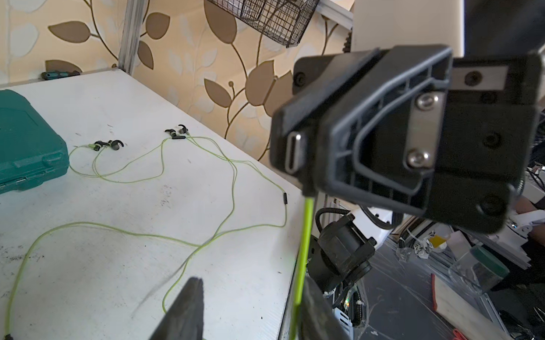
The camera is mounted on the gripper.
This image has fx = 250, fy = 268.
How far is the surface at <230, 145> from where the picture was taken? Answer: 0.71 m.
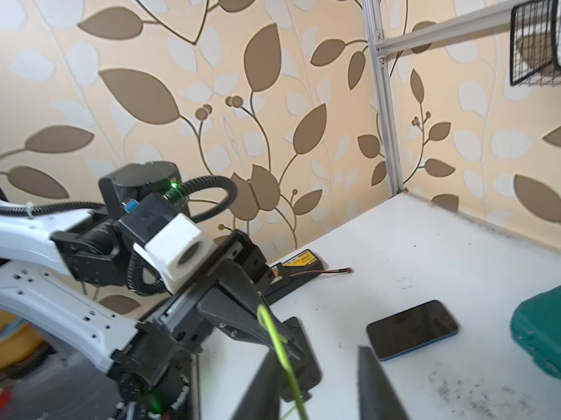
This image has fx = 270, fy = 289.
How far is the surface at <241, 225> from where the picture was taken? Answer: 0.79 m.
